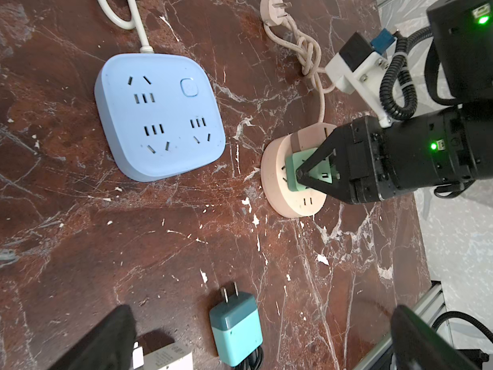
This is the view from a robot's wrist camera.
**Setting something down next to the blue square power strip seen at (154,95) but not between the blue square power strip and the plug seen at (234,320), which side of the blue square power strip should it go, left or right?
[A] right
[B] left**
[B] left

**If y counts upward from the bottom of the image, does min(y of the blue square power strip, y of the plug) equal the y of the blue square power strip?
[A] yes
[B] no**
[B] no

**If this image were a map with north pointing down, which of the blue square power strip or the plug would lie further north?
[A] the blue square power strip
[B] the plug**
[B] the plug

**Suppose each object is pasted where the other one was. Is the plug now to the right or left of the blue square power strip?
[A] left
[B] right**
[A] left

